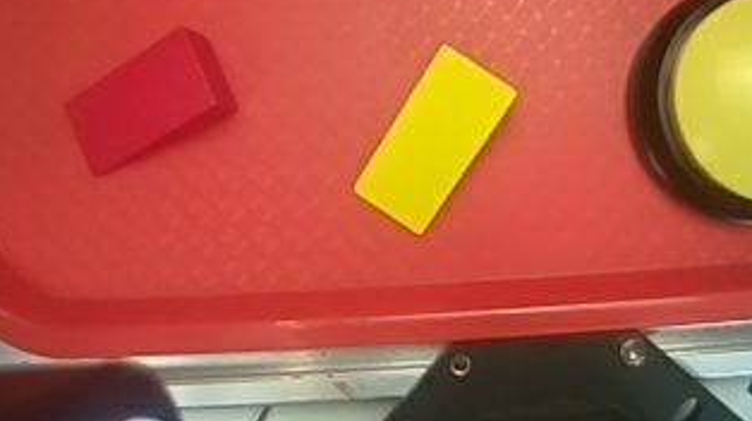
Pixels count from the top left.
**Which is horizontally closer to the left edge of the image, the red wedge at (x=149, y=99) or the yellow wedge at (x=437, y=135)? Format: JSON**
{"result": "the red wedge"}

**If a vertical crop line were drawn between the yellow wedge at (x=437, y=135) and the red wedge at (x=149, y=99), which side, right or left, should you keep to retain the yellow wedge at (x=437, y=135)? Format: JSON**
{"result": "right"}

